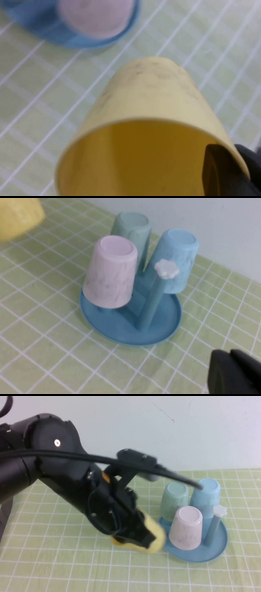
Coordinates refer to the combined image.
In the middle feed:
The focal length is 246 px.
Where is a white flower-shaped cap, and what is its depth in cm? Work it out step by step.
Pixel: (166, 269)
Endpoints: (160, 259), (173, 278)
Size in pixels = sqrt((173 - 160)**2 + (278 - 259)**2) = 23 px
Physical size ~ 3.1 cm
Distance = focal length * physical size / size in pixels = 246 * 3.1 / 23 = 33.2 cm
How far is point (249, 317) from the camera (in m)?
0.50
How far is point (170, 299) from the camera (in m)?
0.48
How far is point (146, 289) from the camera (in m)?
0.49
